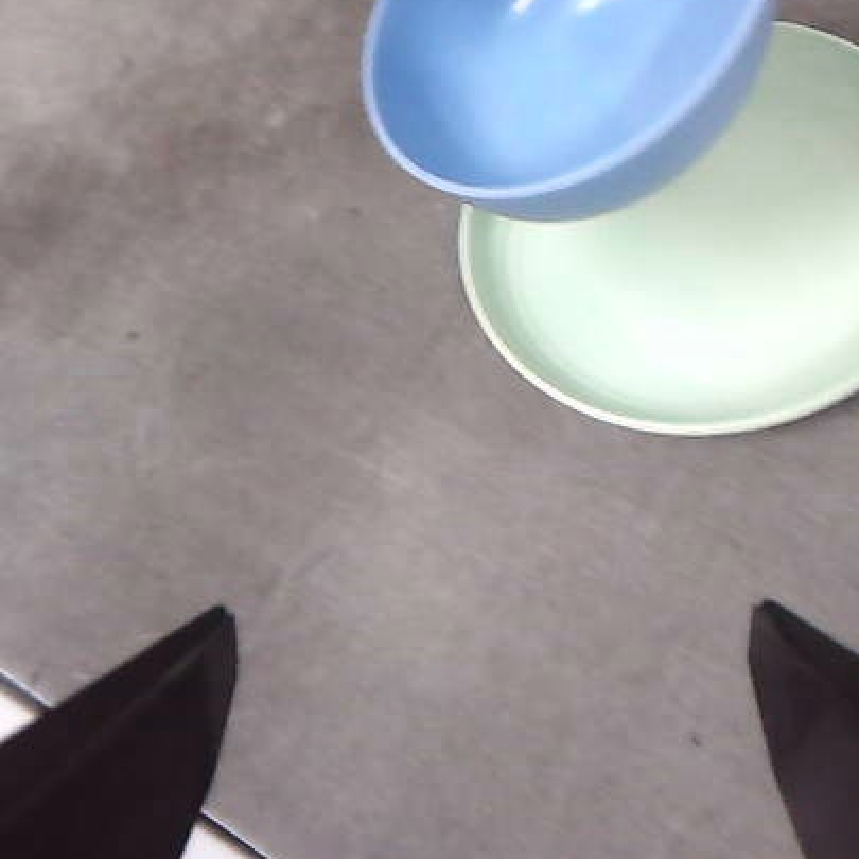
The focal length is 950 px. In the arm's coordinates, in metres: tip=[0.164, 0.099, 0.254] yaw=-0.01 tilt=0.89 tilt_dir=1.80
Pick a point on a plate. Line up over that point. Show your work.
Plate: pixel (726, 304)
Where the gripper would land: (678, 810)
Error right in the picture ≈ 0.036 m
Error up in the picture ≈ 0.190 m
Picture right, in the arm's axes = (cos(yaw), sin(yaw)) = (cos(-0.01), sin(-0.01)) = (1.000, -0.010)
Picture up, in the arm's axes = (-sin(yaw), cos(yaw)) = (0.010, 1.000)
Move = error right · picture right + error up · picture up = 0.036 · (1.000, -0.010) + 0.190 · (0.010, 1.000) = (0.038, 0.190) m
Target = tip + move = (0.164, 0.099) + (0.038, 0.190) = (0.202, 0.289) m
Distance to move = √(0.038² + 0.190²) = 0.194 m
Lined up already (within 0.02 m)? 0.194 ≥ 0.02, so no
